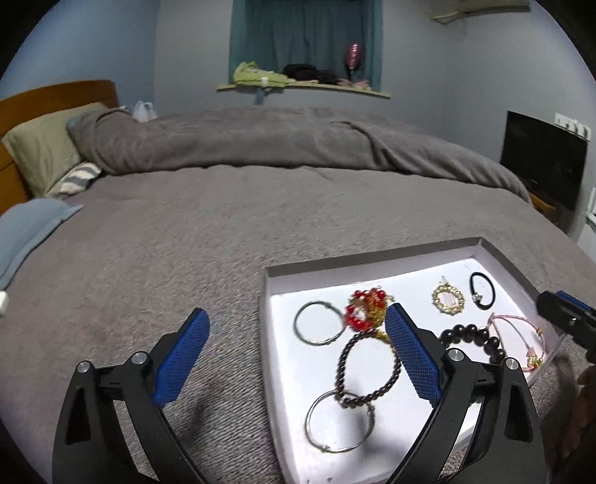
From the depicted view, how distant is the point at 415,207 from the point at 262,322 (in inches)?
14.35

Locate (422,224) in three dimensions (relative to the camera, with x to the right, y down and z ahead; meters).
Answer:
(0.207, -0.037, 0.342)

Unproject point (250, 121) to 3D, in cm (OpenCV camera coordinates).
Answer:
(-17.8, -47.2, 76.1)

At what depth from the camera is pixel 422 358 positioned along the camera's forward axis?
0.070m

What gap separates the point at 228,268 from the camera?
0.250m

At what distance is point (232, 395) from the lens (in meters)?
0.135

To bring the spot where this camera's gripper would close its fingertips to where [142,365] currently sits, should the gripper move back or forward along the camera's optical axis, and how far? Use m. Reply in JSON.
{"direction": "back", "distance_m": 0.072}

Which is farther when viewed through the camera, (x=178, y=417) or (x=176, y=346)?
(x=178, y=417)

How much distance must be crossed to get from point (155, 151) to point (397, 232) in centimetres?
70.1

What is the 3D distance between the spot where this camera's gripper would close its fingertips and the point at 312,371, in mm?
67

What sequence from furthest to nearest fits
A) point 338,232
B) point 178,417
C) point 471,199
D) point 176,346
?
point 471,199
point 338,232
point 178,417
point 176,346

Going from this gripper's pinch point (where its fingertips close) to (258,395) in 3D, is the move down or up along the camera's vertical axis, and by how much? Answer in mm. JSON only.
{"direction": "down", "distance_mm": 72}

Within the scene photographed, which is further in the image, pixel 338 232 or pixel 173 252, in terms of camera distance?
pixel 338 232

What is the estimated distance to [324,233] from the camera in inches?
12.43

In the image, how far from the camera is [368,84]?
1.795 metres

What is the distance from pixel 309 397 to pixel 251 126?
0.708 metres

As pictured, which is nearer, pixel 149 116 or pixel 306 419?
pixel 306 419

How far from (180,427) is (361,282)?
0.215 metres

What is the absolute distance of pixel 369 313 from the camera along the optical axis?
0.631 ft

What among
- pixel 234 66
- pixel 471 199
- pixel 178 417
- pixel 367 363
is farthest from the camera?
pixel 234 66

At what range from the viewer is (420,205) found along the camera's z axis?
407mm

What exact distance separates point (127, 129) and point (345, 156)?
2.708ft

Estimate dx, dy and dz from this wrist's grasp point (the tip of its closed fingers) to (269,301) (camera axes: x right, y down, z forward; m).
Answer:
(-0.026, 0.016, 0.075)

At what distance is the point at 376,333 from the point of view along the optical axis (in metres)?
0.180

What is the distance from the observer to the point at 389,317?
107 mm

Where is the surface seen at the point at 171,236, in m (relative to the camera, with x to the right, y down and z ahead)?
(-0.186, -0.014, 0.302)

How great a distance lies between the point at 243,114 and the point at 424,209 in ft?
3.043
